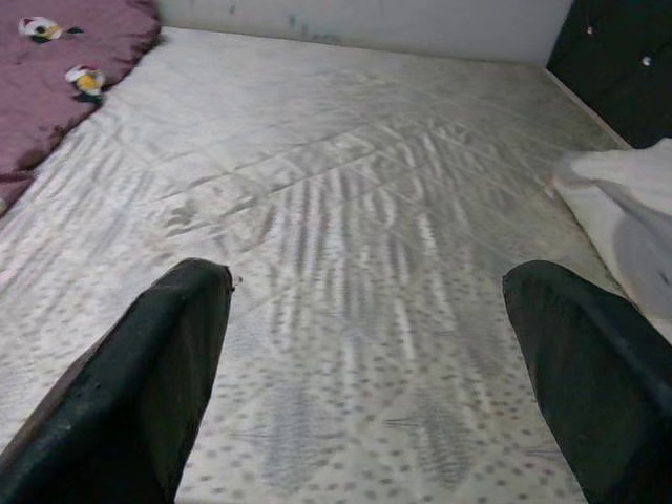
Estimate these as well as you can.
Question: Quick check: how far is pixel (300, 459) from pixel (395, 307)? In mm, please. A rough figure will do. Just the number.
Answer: 225

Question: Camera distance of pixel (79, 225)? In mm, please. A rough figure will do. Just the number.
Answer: 609

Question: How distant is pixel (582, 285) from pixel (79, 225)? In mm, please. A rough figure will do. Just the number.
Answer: 670

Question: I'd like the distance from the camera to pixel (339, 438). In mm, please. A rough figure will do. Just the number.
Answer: 426

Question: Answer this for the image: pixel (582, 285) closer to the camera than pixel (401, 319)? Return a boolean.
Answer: True

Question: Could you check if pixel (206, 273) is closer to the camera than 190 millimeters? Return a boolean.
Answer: True

